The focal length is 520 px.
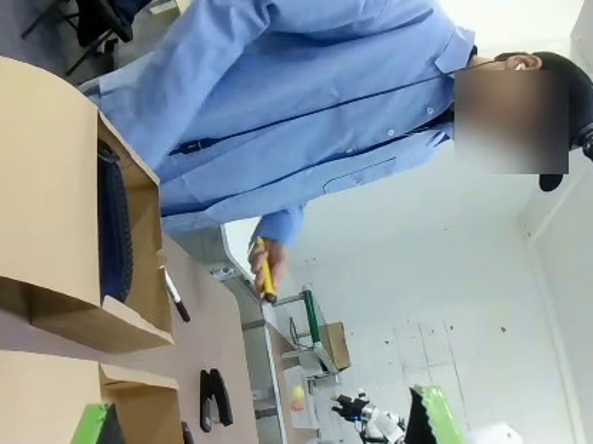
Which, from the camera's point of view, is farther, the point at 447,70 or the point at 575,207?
the point at 575,207

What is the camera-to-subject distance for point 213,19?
0.679 meters

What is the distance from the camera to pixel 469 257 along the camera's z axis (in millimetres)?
4150

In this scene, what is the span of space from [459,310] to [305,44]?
3542 millimetres

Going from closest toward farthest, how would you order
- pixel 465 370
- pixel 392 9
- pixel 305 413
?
pixel 392 9, pixel 305 413, pixel 465 370

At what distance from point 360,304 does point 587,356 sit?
6.030ft

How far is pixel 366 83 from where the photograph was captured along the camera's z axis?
2.601 ft

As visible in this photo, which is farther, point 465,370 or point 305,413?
point 465,370

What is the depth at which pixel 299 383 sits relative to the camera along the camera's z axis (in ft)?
7.711

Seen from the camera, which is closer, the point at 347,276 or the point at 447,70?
the point at 447,70

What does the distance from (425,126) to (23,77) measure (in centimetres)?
65.9

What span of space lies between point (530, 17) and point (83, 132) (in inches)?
133.46

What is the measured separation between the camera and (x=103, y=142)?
615mm

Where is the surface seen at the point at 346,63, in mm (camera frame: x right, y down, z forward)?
(78, -241, 764)

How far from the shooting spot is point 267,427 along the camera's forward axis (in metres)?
2.040

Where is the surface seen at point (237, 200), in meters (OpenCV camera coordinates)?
(-0.104, -0.039, 0.926)

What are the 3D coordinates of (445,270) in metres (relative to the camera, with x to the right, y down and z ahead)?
(1.221, 0.383, 4.123)

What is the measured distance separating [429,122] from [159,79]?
0.464 meters

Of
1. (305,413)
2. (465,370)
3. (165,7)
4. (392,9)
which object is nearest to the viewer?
(392,9)

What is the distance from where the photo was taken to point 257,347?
211.5 cm

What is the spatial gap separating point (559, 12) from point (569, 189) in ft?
4.281

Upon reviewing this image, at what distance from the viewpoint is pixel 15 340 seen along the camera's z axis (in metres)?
0.433

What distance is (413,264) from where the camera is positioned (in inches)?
164.49
